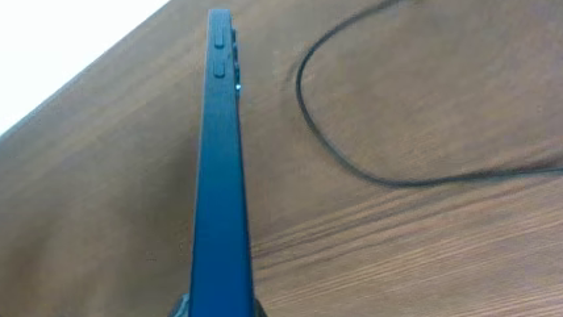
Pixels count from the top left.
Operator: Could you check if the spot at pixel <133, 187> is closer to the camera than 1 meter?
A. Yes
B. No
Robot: A.
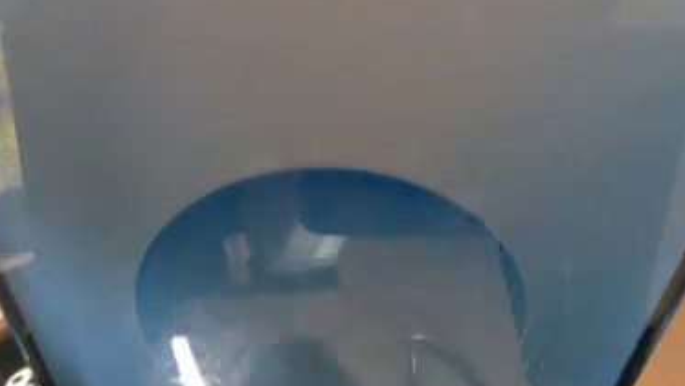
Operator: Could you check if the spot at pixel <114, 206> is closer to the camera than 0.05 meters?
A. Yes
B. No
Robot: B.
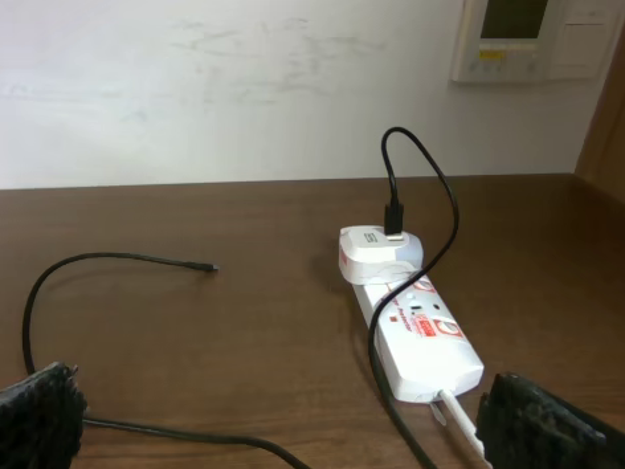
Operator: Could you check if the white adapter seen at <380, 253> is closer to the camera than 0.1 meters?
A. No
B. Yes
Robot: A.
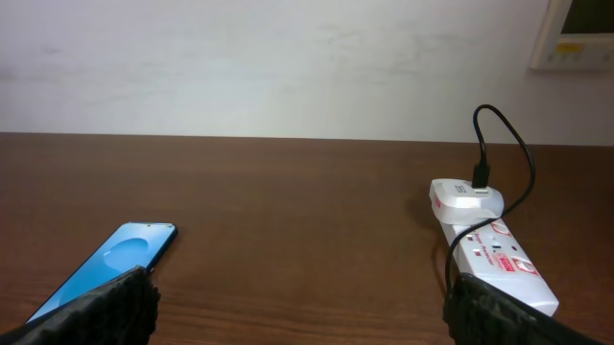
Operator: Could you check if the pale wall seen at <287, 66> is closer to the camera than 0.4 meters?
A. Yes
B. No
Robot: B.
